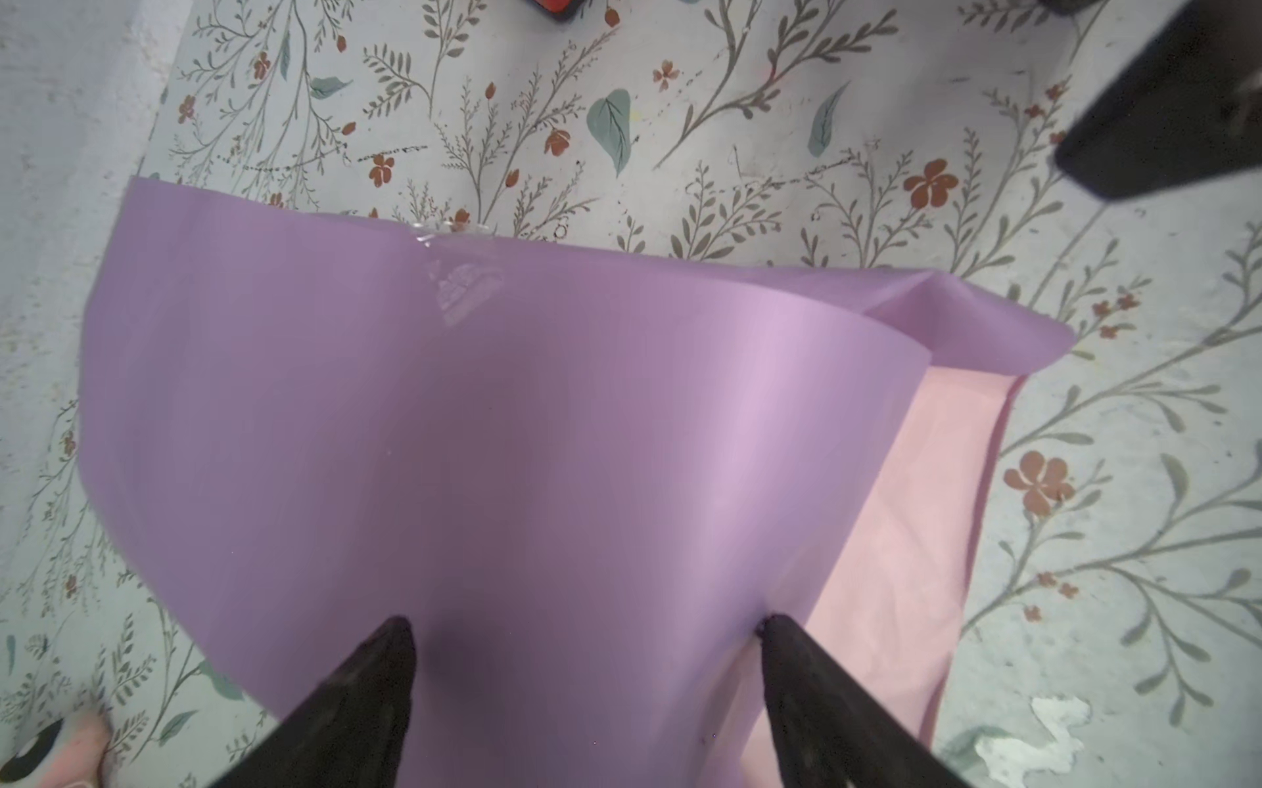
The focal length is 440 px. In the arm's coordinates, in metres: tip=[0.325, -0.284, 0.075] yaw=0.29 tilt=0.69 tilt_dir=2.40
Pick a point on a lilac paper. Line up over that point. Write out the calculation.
Lilac paper: at (370, 389)
Going straight down, the gripper lands at: (667, 560)
Error right in the image ≈ -0.054 m
Error up in the image ≈ 0.053 m
Image right, in the arm's axes = (cos(yaw), sin(yaw)) = (cos(0.29), sin(0.29)) = (0.958, 0.286)
Image up, in the arm's axes = (-sin(yaw), cos(yaw)) = (-0.286, 0.958)
Move = error right × image right + error up × image up = -0.054 × (0.958, 0.286) + 0.053 × (-0.286, 0.958) = (-0.067, 0.035) m
Goal = tip + move = (0.325, -0.284) + (-0.067, 0.035) = (0.258, -0.249) m
Distance to move = √((-0.067)² + 0.035²) = 0.076 m
Lined up already (within 0.02 m)? 0.076 ≥ 0.02, so no
